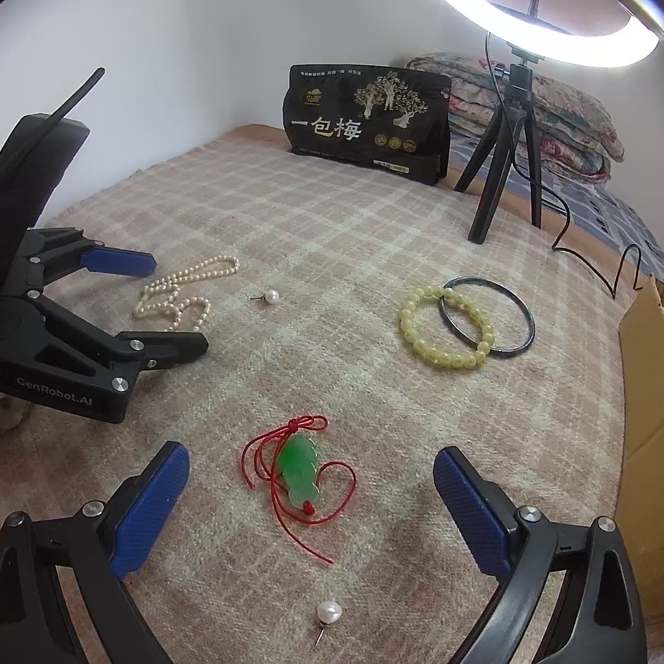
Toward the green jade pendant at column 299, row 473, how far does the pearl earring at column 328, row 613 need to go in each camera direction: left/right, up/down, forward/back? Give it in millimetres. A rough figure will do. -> Left: 11 mm, up: 44 mm, forward: 37 mm
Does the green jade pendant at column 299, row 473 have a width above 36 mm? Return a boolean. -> False
